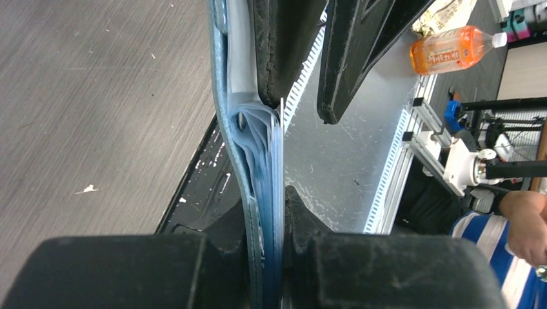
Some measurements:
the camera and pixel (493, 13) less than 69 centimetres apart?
no
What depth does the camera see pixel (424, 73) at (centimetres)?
About 79.0 centimetres from the camera.
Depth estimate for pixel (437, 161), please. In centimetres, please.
I'd estimate 89.1 centimetres.
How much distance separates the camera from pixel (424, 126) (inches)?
Roughly 33.7 inches.
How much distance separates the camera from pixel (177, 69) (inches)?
Somewhere near 15.5 inches.
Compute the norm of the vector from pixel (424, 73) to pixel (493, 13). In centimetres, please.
About 72.3 centimetres apart.
